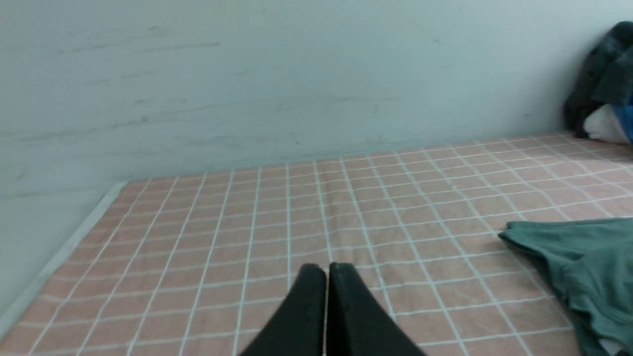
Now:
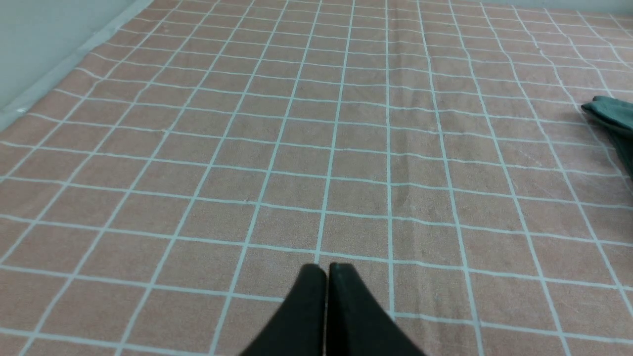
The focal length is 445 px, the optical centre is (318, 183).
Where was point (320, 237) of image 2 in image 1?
out of view
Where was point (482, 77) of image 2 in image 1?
[409, 223]
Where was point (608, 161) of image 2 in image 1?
[533, 284]
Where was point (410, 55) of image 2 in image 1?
[343, 215]
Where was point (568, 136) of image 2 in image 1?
[494, 267]
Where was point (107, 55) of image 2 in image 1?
[68, 275]
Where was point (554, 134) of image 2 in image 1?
[481, 267]
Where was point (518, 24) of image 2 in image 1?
[430, 165]
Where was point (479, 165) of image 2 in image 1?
[423, 314]
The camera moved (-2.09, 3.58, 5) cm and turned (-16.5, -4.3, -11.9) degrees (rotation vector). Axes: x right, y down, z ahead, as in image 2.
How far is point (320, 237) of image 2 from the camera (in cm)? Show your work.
In image 1: out of view, so can't triangulate
Depth ≈ 30.1 cm
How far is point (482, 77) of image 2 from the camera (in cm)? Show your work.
In image 1: (409, 223)
Lens distortion: small
With the camera's turn undone = (409, 223) rotated by (16.5, 4.3, 11.9) degrees = (448, 116)
Shift in y = 116 − 77 = 39 px
Pixels from centre = 116 − 183 = -67 px
Depth = (focal length × move down − pixels from centre × move ahead) ÷ shift = (445 × 3.58 − (-67) × 5) ÷ 39 = (1593.1 − (-335)) ÷ 39 = 1928.1 ÷ 39 = 49.4 cm
